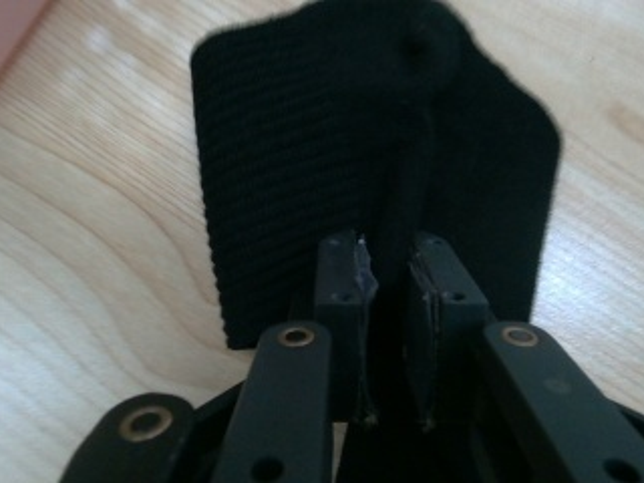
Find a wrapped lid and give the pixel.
Not found.
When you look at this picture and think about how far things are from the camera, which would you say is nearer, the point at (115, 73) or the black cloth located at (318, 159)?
black cloth located at (318, 159)
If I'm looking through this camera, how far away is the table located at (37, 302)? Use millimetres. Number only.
128
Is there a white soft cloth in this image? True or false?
False.
